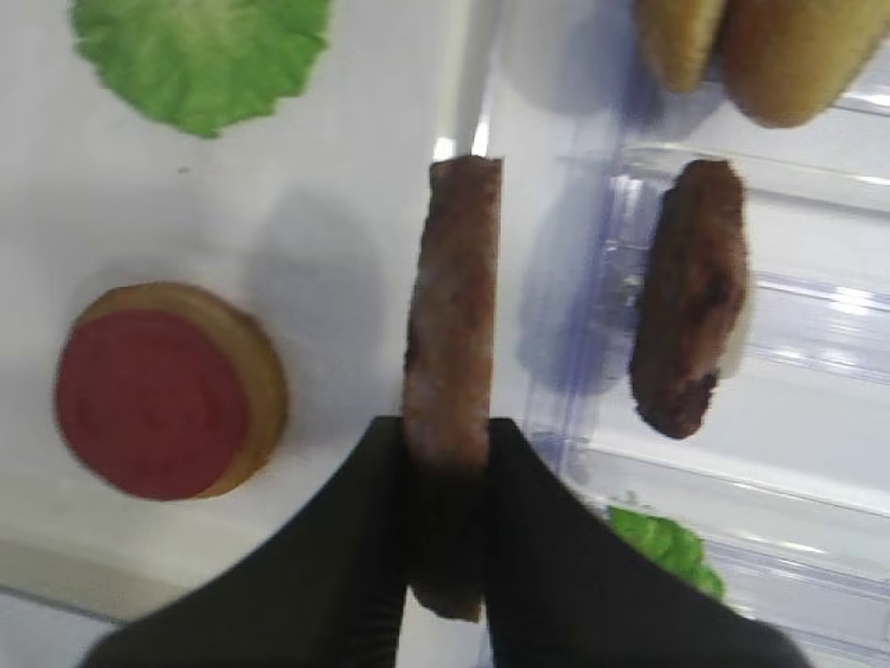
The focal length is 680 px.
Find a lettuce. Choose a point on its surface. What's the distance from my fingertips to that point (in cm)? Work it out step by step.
Where the fingertips would meet: at (446, 452), depth ~ 12.2 cm
Lettuce: at (202, 66), depth ~ 28.6 cm
Forward = object depth - fingertip depth = 28.6 - 12.2 = 16.4 cm
Right of the fingertips ~ -10.3 cm
Down from the fingertips ~ -12.8 cm
Distance = sqrt(forward**2 + right**2 + down**2) = sqrt(16.4**2 + (-10.3)**2 + (-12.8)**2) = 23.2 cm
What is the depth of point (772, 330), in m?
0.28
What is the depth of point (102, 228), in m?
0.30
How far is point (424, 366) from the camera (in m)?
0.10
